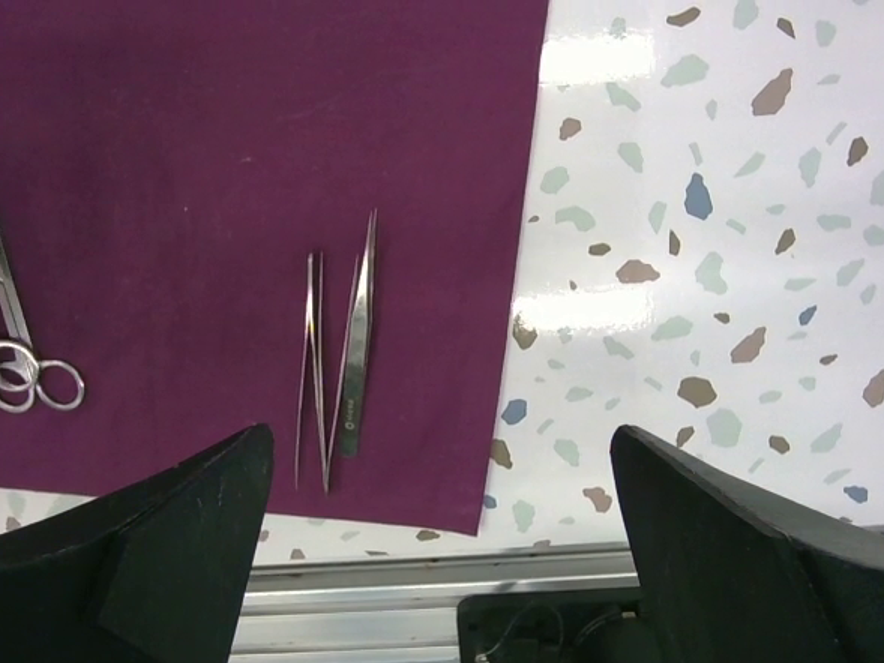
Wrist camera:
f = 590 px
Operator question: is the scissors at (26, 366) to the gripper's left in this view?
yes
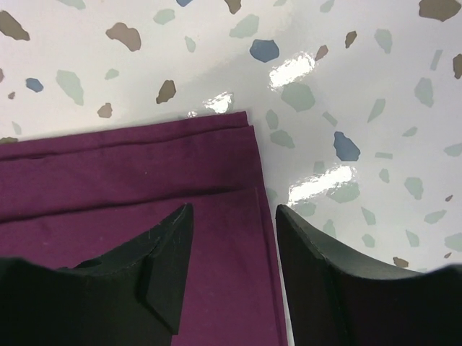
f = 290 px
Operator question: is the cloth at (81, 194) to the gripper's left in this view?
yes
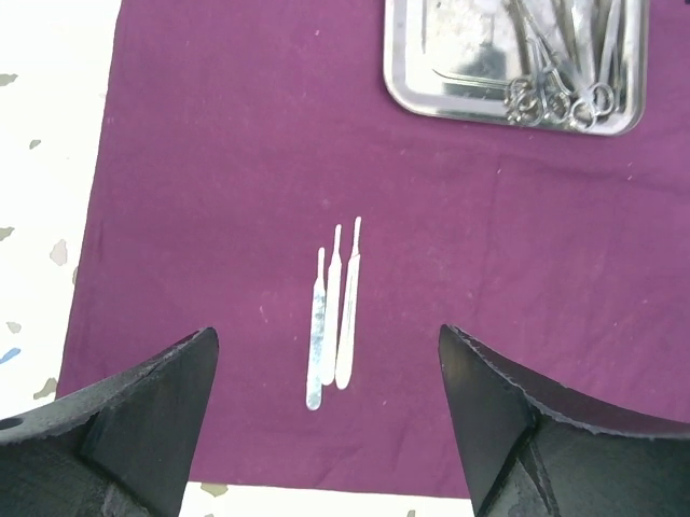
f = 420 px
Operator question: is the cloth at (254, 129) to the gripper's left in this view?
yes
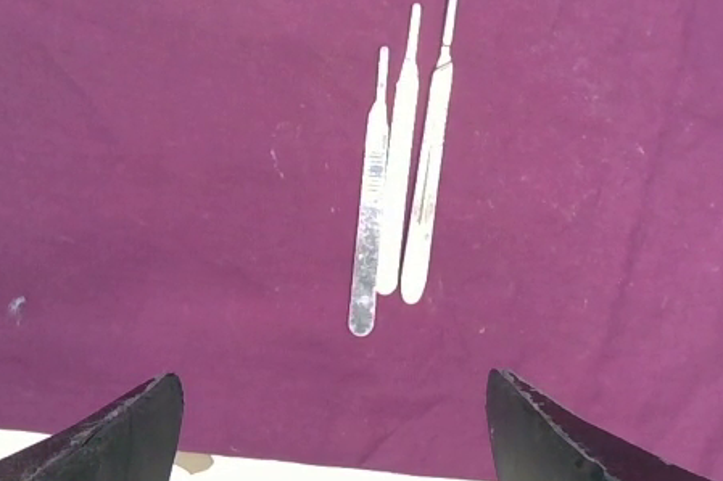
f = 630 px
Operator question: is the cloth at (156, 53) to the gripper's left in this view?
yes
